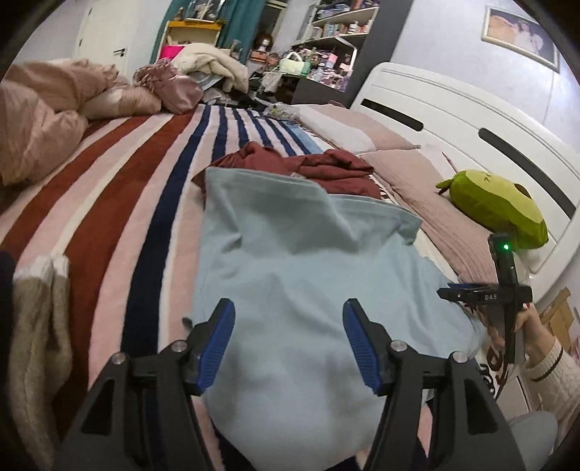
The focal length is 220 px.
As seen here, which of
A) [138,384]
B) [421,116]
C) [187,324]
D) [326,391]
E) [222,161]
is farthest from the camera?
[421,116]

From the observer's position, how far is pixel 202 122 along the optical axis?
642mm

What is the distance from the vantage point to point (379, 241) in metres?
0.328

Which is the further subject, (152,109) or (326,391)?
(152,109)

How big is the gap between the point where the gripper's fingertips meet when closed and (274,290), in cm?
6.3

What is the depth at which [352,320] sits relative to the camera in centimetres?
10.5

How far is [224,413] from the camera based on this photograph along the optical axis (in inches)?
4.54

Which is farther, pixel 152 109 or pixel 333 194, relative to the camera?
pixel 152 109

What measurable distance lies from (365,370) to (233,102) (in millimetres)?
1813

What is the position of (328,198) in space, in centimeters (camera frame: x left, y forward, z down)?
(-5.0, 26.7, -5.8)

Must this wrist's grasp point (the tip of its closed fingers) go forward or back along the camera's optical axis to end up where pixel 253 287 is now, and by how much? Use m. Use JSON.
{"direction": "forward", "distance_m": 0.060}

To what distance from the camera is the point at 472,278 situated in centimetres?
33.6

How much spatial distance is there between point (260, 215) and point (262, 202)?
15 mm

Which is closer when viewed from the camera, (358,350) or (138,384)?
(138,384)

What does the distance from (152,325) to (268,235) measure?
15.5 centimetres

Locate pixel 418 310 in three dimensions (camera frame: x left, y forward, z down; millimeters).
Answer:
(-163, 238, 82)

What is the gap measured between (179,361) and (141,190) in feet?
1.012

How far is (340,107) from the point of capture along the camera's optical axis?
1.135m

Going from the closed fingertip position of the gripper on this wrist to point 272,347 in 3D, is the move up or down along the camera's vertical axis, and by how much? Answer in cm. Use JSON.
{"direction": "down", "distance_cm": 4.3}

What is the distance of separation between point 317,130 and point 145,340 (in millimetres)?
988

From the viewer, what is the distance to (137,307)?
0.158 metres

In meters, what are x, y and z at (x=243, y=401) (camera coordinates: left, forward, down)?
(0.031, 0.124, 0.108)

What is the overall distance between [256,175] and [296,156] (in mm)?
92

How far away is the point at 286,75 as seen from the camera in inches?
47.70

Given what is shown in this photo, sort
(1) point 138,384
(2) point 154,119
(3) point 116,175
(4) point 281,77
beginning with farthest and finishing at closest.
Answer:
(4) point 281,77
(2) point 154,119
(3) point 116,175
(1) point 138,384

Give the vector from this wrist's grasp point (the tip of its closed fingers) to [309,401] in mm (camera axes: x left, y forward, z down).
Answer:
(-16, 5, 80)

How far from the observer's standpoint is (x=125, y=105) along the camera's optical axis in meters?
0.478
